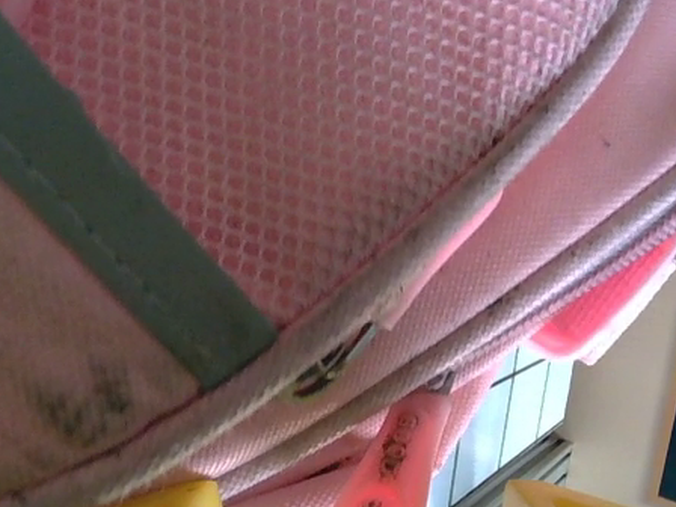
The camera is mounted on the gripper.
point (269,255) / point (614,5) distance (centimetres): 5.9
point (269,255) z-depth (centimetres): 7.9
depth at point (427,11) (centimetres): 7.8
point (98,88) ↔ point (391,181) distance (centimetres): 3.8
point (391,181) z-depth (centimetres): 8.0
